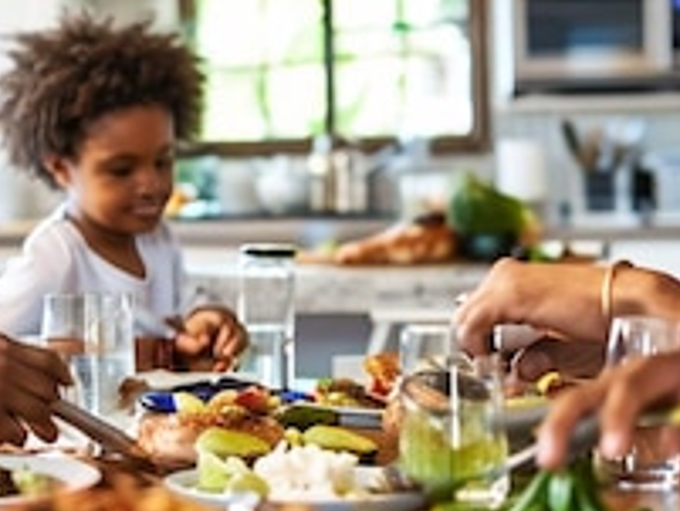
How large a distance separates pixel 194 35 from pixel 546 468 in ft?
20.3

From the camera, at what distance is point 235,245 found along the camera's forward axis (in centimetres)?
615

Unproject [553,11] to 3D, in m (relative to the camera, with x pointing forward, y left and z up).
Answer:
(6.36, -0.80, 0.92)

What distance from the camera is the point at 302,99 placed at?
23.3 ft

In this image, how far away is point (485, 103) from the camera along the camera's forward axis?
22.7 feet

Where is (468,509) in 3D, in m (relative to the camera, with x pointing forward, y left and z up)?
(1.22, -0.09, -0.18)

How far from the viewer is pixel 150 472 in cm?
155

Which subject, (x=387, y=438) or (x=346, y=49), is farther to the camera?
(x=346, y=49)

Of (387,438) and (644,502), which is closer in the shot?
(644,502)

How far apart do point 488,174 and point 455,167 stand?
0.46ft

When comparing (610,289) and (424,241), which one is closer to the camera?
(610,289)

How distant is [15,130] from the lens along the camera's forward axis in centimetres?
345

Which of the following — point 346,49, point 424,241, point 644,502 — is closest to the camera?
point 644,502

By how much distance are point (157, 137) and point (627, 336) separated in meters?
1.89

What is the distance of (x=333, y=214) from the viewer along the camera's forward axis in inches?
257

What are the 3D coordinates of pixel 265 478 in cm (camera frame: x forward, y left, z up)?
(132, 6, -18)

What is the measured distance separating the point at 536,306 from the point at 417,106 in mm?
5255

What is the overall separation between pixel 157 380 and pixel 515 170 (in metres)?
4.36

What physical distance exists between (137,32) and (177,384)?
64.2 inches

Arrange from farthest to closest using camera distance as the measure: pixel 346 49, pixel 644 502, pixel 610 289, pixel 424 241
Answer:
pixel 346 49, pixel 424 241, pixel 610 289, pixel 644 502

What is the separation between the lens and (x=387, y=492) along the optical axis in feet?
4.37

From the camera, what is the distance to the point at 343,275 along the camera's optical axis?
3.36 meters

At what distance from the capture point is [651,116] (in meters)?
6.72
